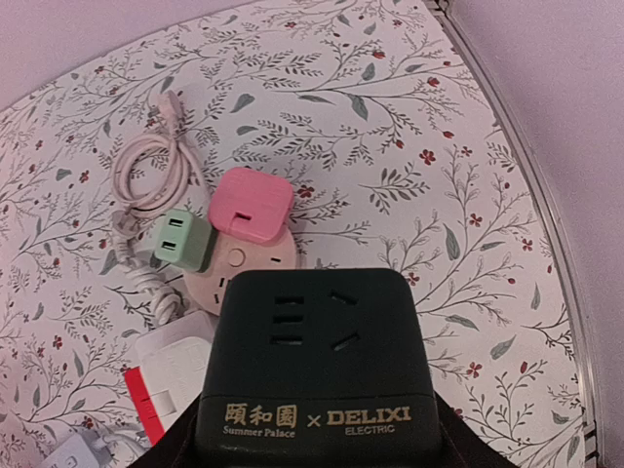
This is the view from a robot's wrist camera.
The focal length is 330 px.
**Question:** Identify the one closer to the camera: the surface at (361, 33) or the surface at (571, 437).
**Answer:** The surface at (571, 437) is in front.

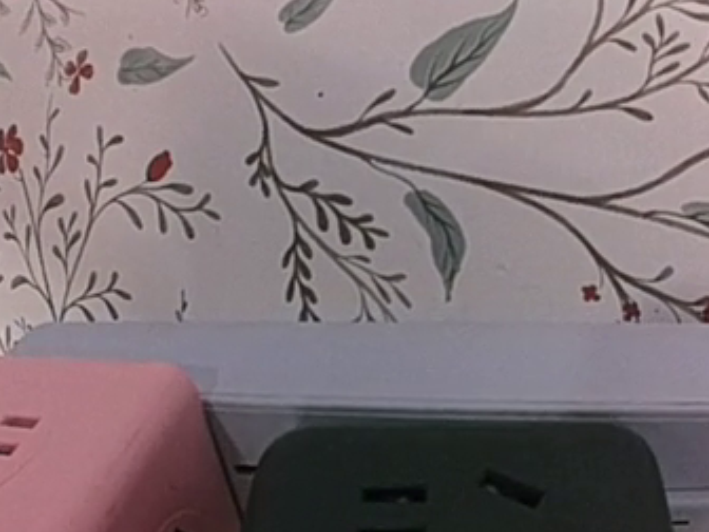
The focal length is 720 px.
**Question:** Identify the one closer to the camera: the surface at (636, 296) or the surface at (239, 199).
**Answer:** The surface at (636, 296) is in front.

